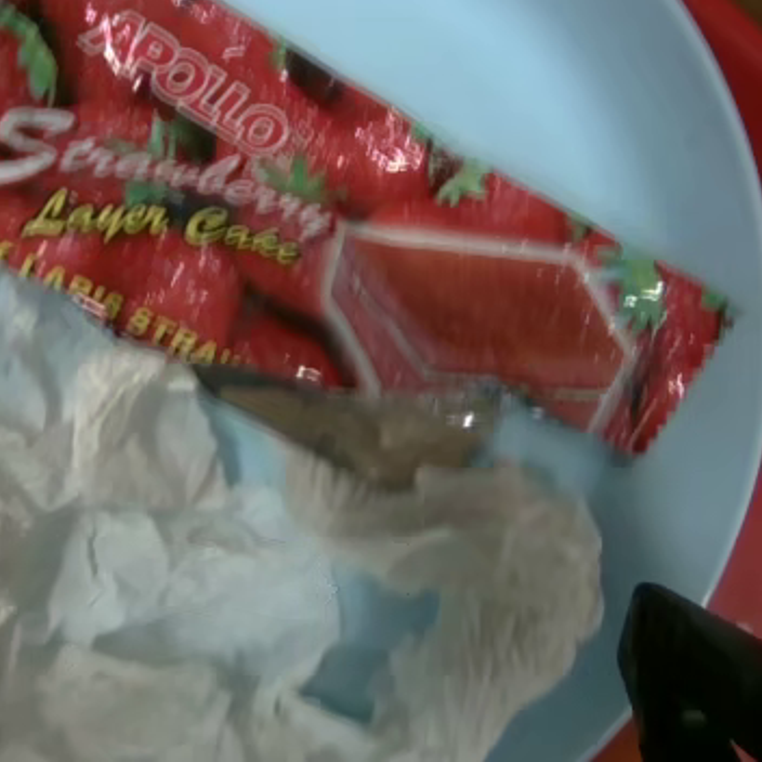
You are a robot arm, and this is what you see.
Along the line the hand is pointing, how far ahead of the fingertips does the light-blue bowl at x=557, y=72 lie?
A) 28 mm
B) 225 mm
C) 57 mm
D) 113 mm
C) 57 mm
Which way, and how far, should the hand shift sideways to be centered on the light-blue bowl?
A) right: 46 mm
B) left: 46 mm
A) right: 46 mm
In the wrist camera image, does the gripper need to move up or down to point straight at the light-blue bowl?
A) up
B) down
A) up
